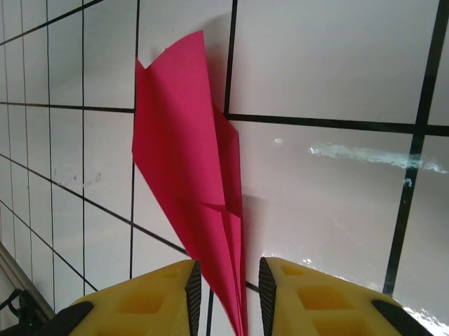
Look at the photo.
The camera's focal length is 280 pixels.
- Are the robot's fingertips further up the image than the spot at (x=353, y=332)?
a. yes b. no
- a
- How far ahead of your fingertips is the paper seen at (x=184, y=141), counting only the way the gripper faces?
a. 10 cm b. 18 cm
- a
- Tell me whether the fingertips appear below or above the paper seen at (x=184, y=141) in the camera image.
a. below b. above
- a
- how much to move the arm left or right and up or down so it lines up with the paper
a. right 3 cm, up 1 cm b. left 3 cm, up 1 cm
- b
